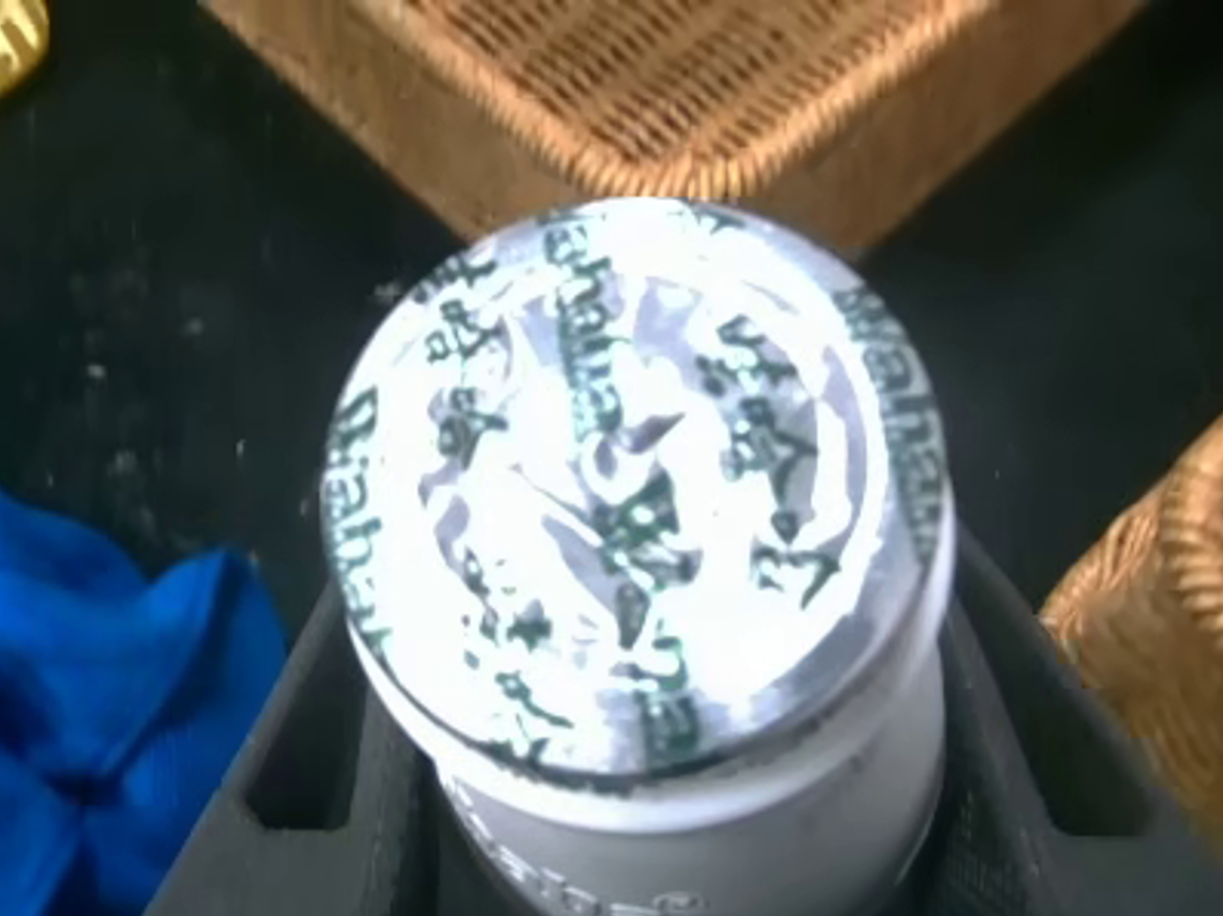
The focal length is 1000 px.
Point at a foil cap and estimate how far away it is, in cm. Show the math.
Location: (637, 477)
Edge pixels: (342, 582), (930, 394)
Size in the image = √((930 − 342)² + (582 − 394)²) = 617 px
Real size ≈ 4.1 cm
Depth = focal length × real size / size in the image = 1000 × 4.1 / 617 = 6.6 cm
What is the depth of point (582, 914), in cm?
8.4
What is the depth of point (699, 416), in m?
0.065
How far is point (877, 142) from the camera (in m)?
0.209
